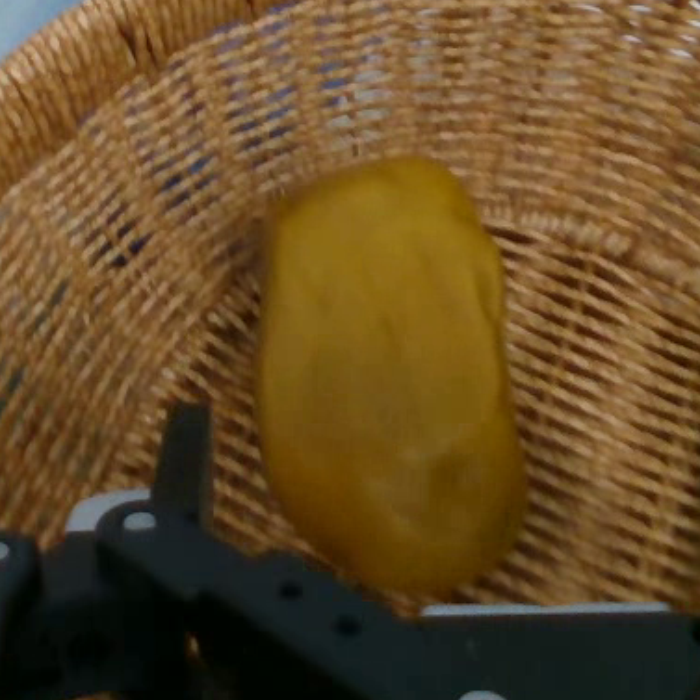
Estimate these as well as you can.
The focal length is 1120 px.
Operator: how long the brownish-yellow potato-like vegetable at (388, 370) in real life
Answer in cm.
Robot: 9.0
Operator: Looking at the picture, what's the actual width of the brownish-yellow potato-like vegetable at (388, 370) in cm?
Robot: 4.9
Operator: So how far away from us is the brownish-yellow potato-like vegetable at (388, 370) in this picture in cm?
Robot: 21.5
